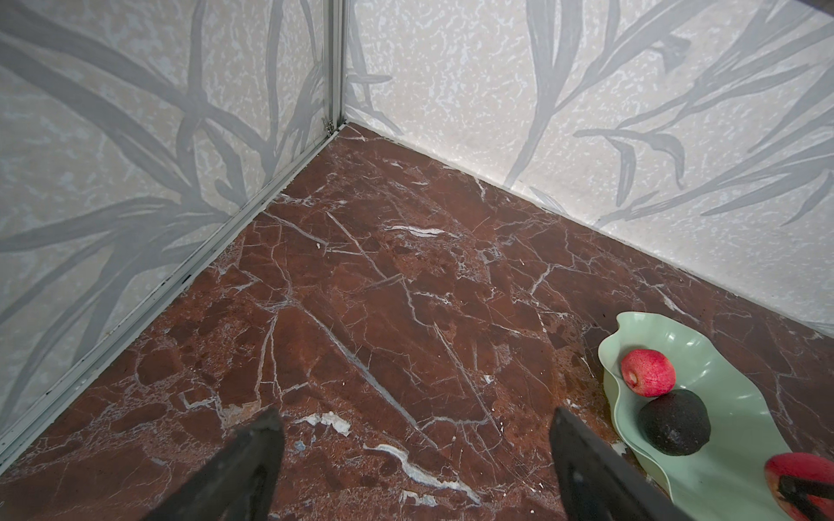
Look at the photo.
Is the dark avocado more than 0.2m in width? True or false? False.
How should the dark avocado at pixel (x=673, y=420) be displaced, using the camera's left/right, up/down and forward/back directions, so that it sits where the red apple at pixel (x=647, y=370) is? Left: 0.004m, up: 0.042m and forward: 0.032m.
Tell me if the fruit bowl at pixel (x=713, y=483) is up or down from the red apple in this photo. Down.
